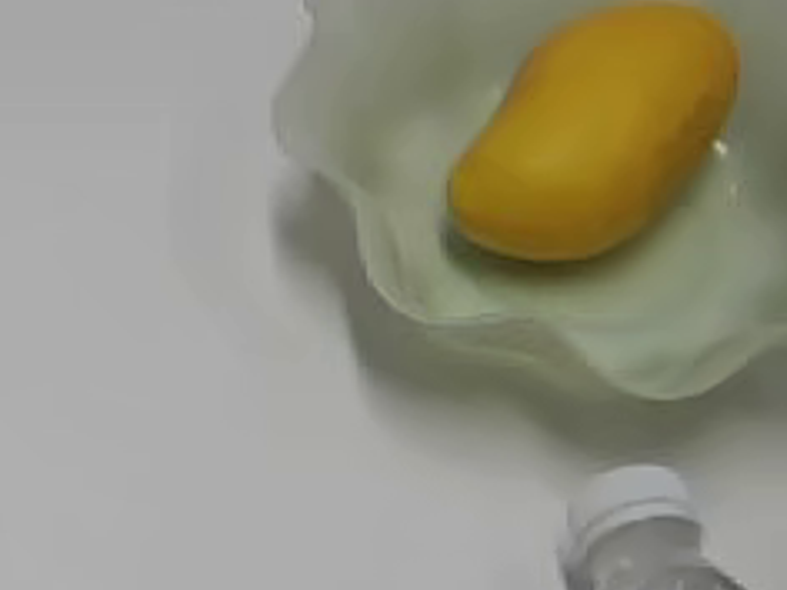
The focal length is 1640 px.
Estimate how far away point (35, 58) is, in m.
0.589
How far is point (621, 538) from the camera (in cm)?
42.5
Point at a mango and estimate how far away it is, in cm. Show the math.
Position in the image: (615, 108)
Edge pixels: (513, 77), (681, 186)
Span in pixels = sqrt((681 - 513)**2 + (186 - 77)**2) = 200 px
Actual span ~ 6.3 cm
Depth = focal length * actual span / span in pixels = 1640 * 6.3 / 200 = 51.7 cm
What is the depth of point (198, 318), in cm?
51.3
